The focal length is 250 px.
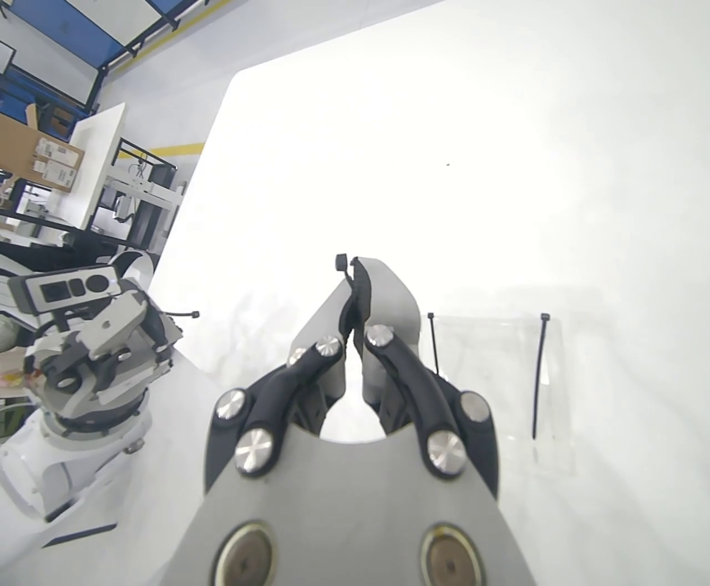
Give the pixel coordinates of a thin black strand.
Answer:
(191, 314)

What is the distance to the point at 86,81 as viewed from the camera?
304.2 cm

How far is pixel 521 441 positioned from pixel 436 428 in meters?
0.19

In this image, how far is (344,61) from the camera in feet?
1.27

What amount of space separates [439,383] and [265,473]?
0.173ft

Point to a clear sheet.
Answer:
(488, 333)

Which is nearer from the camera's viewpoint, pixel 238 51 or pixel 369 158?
pixel 369 158

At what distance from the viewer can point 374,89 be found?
0.35m

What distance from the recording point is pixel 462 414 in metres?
0.07

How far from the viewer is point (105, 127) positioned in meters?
1.16

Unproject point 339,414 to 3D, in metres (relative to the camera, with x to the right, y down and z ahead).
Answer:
(-0.035, 0.152, 0.270)

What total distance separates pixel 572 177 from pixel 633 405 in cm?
18.1

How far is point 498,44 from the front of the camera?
0.27m

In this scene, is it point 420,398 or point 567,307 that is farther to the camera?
point 567,307

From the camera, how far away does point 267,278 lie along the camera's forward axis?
374 millimetres

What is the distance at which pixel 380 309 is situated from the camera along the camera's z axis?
0.10m

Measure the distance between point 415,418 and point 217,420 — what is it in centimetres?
5.3

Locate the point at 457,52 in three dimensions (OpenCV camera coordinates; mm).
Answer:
(105, -267, 297)

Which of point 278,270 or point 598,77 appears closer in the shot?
point 598,77
